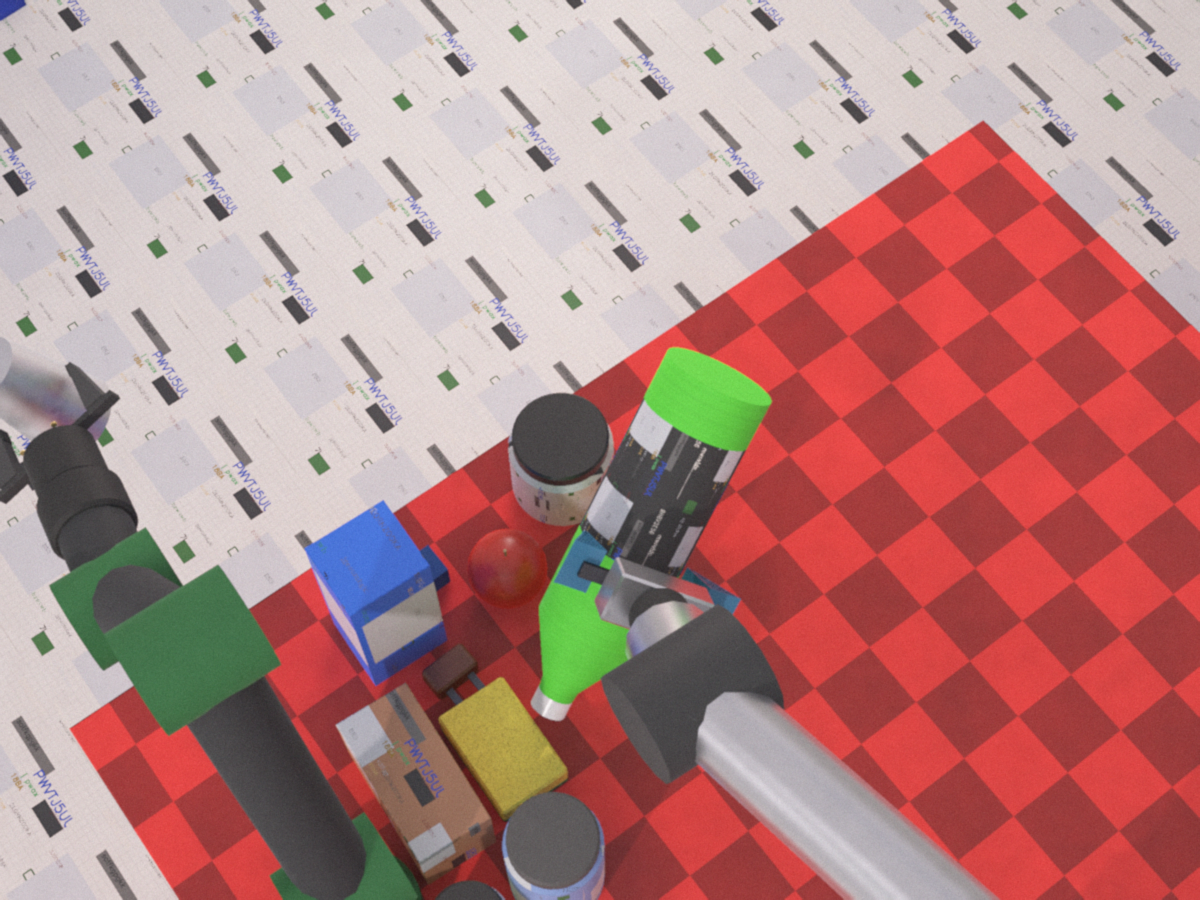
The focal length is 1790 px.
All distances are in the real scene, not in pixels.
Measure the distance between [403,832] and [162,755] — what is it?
0.238 metres

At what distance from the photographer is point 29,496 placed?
224.1cm

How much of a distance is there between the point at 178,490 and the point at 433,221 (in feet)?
1.640

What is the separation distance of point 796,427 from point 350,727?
1.574 ft

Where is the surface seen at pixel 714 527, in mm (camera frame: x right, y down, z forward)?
(99, 67, 1545)

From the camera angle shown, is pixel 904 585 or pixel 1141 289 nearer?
pixel 904 585

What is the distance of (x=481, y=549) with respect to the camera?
147.7 cm

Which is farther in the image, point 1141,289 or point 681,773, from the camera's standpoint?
point 1141,289

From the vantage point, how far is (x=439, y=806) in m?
1.359

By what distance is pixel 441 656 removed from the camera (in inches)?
57.91

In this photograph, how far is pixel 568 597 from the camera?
4.529 feet

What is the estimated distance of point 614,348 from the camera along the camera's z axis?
232.9 centimetres

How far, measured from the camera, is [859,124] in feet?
8.132

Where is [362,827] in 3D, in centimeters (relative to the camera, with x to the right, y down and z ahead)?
(-17.1, 27.1, 128.5)

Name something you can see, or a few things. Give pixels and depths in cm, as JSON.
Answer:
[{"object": "jar", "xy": [559, 457], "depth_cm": 146.8}, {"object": "box", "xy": [417, 783], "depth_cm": 136.7}]

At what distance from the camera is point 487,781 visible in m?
1.421

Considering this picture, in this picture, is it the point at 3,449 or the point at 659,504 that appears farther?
the point at 3,449

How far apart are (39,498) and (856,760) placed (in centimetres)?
67.8
